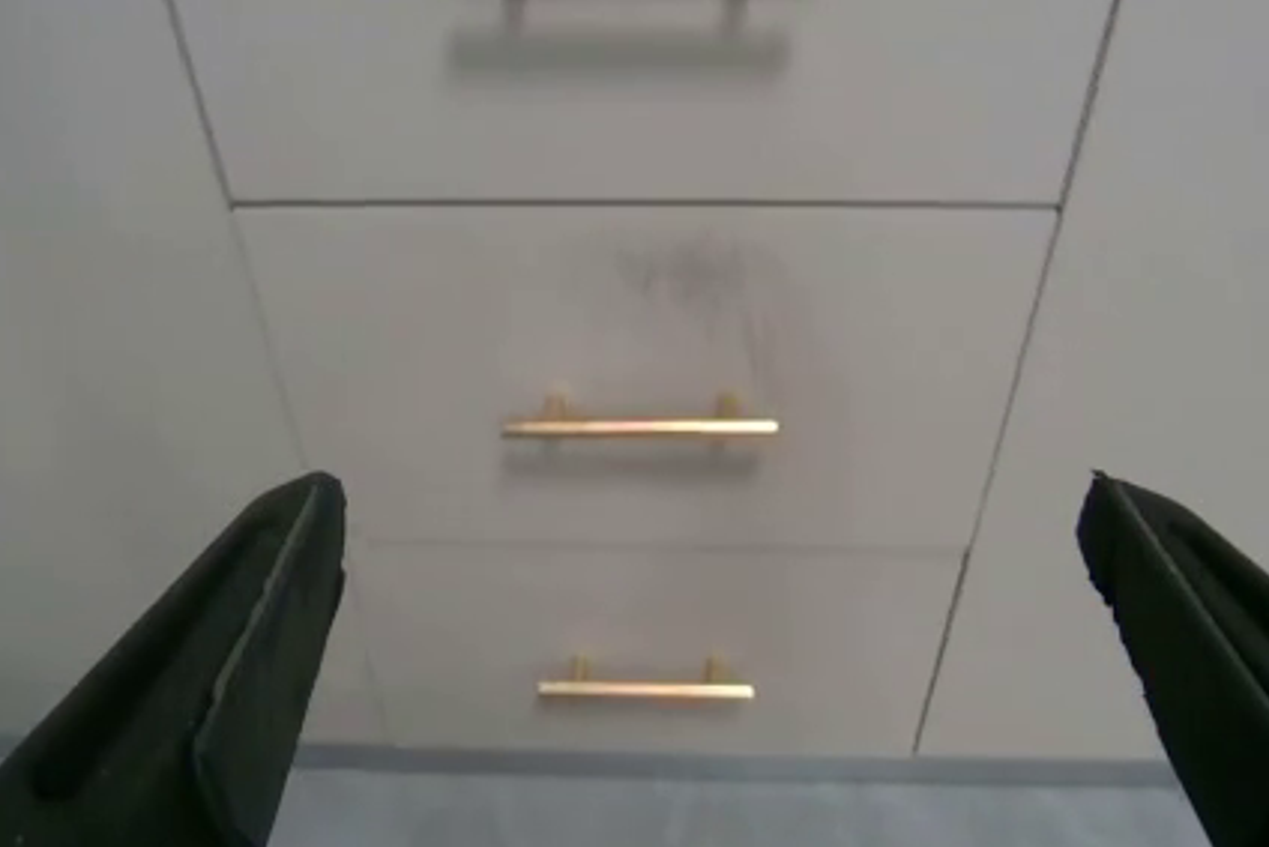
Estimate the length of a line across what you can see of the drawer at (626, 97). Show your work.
True size ≈ 39.0 cm
Edge pixels: (205, 97), (1081, 97)
Apparent size = 1081 - 205 = 876 px
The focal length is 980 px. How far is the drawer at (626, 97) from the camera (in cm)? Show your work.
Depth = focal length × true size / apparent size = 980 × 39.0 / 876 = 43.6 cm
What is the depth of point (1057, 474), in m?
0.56
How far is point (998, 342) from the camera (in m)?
0.51
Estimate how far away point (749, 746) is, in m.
0.76
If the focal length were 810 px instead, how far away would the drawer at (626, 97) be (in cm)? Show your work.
Depth = focal length × true size / apparent size = 810 × 39.0 / 876 = 36.1 cm
